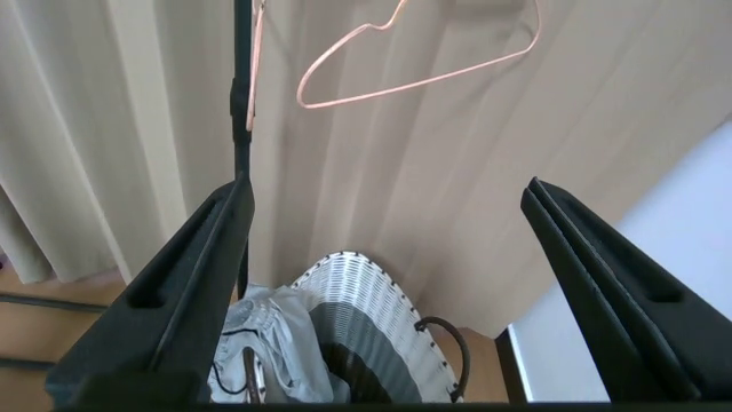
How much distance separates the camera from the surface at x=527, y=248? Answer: 975 millimetres, roughly.
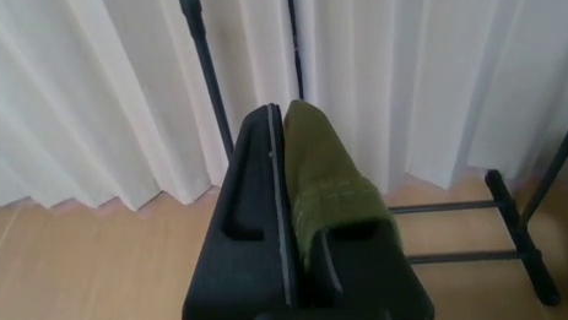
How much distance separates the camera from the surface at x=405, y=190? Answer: 1335 millimetres, roughly.
